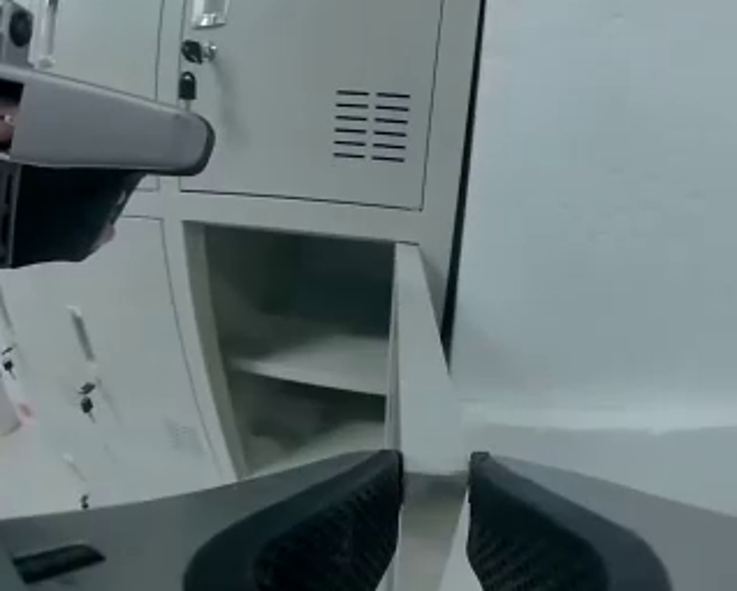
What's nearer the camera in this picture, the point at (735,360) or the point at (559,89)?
point at (559,89)
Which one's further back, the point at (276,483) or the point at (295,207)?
point at (295,207)
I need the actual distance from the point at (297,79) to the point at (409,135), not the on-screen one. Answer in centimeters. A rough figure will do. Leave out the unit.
11
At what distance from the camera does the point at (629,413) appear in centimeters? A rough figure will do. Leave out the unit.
28
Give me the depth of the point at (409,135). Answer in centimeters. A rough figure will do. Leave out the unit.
28
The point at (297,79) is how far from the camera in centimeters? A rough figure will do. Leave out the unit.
29
